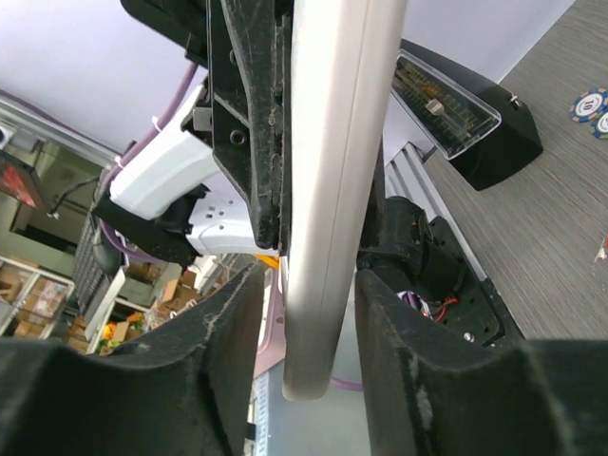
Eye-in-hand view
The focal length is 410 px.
Estimate the distance from the camera to the table at (575, 285). Answer in inches.
14.3
Guess how far pixel (10, 162) is from the lens. Answer in inches.
21.2
Out of pixel (175, 286) and pixel (322, 224), which is closer in?
pixel (322, 224)
At what distance from the camera does pixel (576, 88) appear in inches?
18.1
Find the distance between pixel (576, 88) and the table at (575, 285). Answer in inches.
9.5
Please tell me whether pixel (56, 306) or pixel (327, 349) is farther from the camera.
pixel (56, 306)
